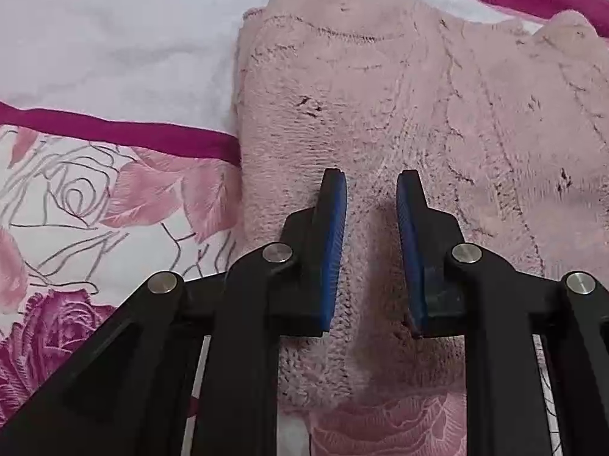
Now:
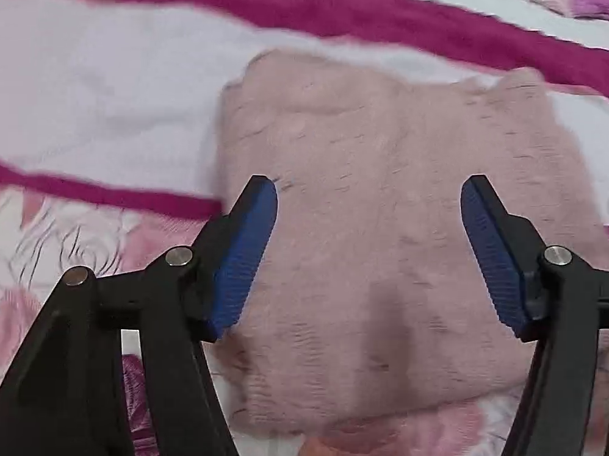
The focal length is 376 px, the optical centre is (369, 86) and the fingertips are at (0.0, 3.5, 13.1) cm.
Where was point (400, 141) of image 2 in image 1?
[444, 72]
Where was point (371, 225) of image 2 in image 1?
[417, 158]
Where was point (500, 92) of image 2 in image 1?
[551, 31]
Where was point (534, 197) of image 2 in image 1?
[597, 129]
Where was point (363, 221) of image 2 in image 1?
[406, 154]
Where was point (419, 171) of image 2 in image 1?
[469, 103]
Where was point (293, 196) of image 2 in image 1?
[320, 128]
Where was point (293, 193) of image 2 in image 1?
[320, 124]
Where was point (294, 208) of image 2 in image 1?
[322, 139]
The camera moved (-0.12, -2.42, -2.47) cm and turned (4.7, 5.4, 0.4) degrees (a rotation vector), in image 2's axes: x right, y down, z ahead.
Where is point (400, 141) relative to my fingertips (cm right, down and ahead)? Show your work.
Match in image 1: (444, 72)
Lens distortion: small
With the camera's turn undone = (444, 72) rotated by (-4.7, -5.4, -0.4) degrees = (408, 102)
Parallax in y = 102 - 141 = -39 px
Pixels from centre = 102 - 86 = 16 px
Depth = (focal length · move down - pixels from centre · move ahead) / parallax = (376 · (-2.42) - 16 · (-2.47)) / (-39) = (-909.92 - (-39.52)) / (-39) = -870.4 / (-39) = 22.3 cm
Right of the camera = (x - centre x) · depth / focal length = (400 - 369) · 22.3 / 376 = 1.8 cm
Down from the camera = (y - centre y) · depth / focal length = (141 - 86) · 22.3 / 376 = 3.3 cm
From the fingertips = (right, down, depth) - fingertips = (1.8, 3.3, 22.3) - (0.0, 3.5, 13.1) = (1.8, -0.2, 9.2) cm
Between the fingers? no
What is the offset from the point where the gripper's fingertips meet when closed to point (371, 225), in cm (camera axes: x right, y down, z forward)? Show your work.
Match in image 1: (417, 158)
Lens distortion: too large to triangulate
Depth ≈ 17.2 cm
Right of the camera ≈ 0.1 cm
Down from the camera ≈ 6.7 cm
From the fingertips = (right, down, depth) - fingertips = (0.1, 6.7, 17.2) - (0.0, 3.5, 13.1) = (0.1, 3.2, 4.1) cm
Between the fingers? no
